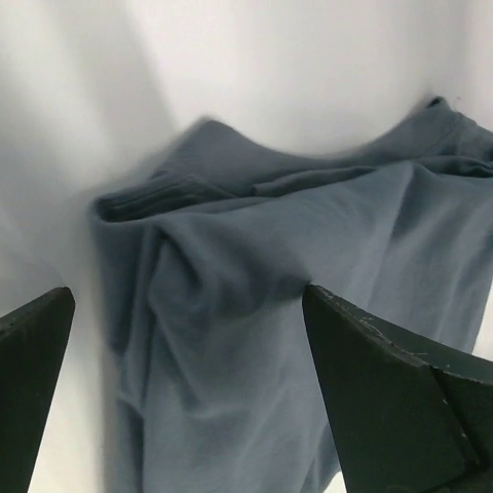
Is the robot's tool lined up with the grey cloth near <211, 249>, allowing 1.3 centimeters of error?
nope
